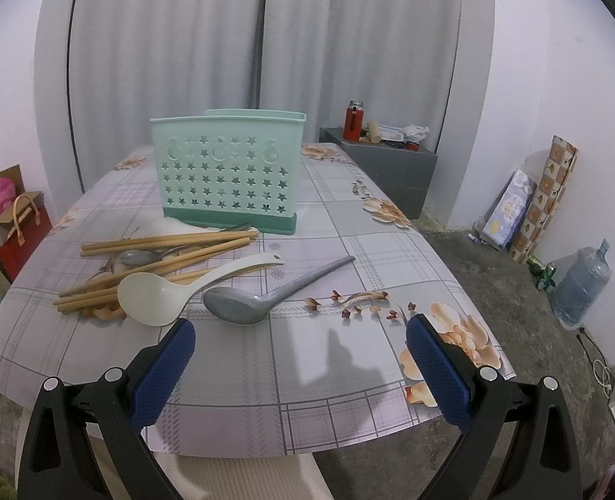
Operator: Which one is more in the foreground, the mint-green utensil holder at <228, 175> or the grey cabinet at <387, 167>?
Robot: mint-green utensil holder
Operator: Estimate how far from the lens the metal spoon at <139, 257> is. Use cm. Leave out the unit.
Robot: 25.0
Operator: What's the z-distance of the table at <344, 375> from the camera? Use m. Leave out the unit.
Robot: 0.183
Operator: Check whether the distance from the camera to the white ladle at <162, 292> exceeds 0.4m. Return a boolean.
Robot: False
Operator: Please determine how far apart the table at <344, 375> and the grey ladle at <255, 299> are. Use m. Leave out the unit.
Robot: 0.104
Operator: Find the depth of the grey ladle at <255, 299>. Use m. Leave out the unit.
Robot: 0.231
